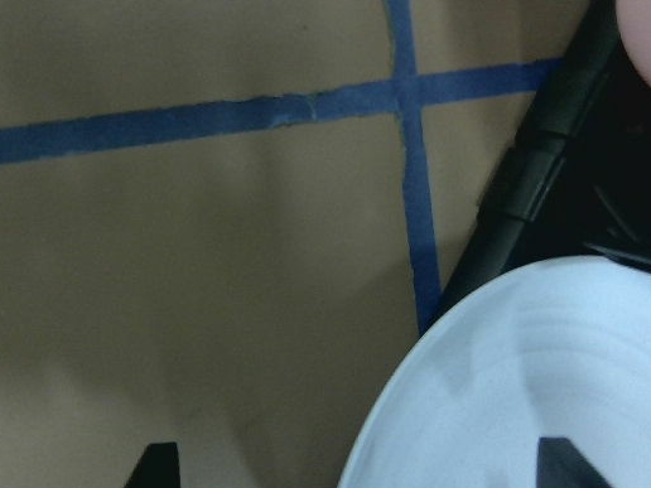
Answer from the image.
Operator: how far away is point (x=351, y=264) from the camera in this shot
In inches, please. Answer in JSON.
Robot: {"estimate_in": 7.3}
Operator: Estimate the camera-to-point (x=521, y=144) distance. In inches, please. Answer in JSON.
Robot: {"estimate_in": 7.6}
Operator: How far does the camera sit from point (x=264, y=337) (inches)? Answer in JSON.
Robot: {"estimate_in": 7.1}
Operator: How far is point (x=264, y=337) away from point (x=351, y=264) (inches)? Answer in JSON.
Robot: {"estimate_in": 1.4}
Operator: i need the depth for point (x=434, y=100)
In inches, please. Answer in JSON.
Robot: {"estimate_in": 7.4}
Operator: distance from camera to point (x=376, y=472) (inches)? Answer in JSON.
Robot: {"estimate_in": 6.4}
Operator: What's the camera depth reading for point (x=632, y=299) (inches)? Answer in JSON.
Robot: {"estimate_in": 7.4}
